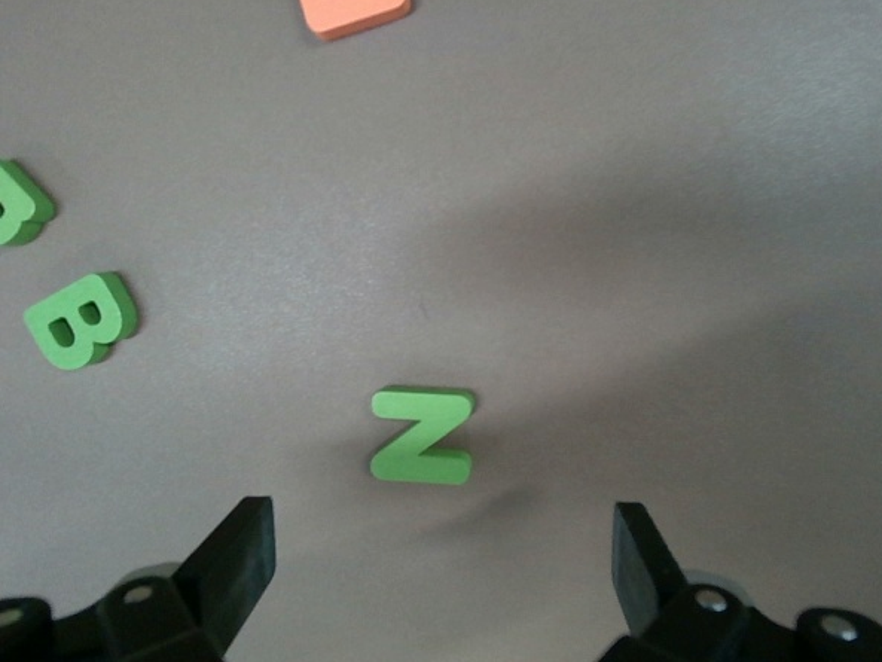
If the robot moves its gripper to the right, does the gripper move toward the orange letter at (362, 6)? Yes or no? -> no
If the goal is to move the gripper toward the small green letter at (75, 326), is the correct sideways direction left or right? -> left
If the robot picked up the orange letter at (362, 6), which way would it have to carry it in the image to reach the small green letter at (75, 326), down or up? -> down
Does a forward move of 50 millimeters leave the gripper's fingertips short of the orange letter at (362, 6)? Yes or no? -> no
